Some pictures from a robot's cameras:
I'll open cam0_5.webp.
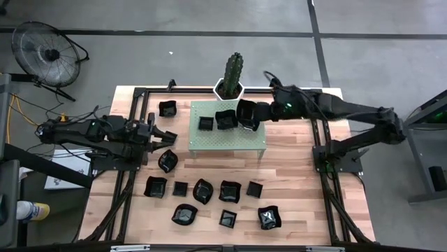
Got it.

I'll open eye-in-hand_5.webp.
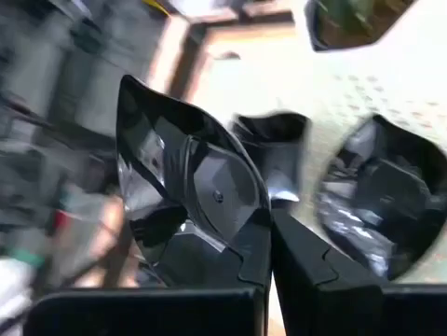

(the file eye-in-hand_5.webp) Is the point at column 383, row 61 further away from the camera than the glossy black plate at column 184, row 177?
yes
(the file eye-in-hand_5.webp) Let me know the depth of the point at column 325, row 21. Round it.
12 inches
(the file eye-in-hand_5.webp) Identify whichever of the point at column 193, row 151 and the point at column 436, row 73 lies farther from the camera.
the point at column 436, row 73
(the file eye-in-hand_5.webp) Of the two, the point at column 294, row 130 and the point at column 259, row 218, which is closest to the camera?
the point at column 259, row 218
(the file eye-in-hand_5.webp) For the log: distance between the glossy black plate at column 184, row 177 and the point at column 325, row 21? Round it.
10 inches
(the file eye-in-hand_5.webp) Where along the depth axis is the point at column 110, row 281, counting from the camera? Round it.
28 inches
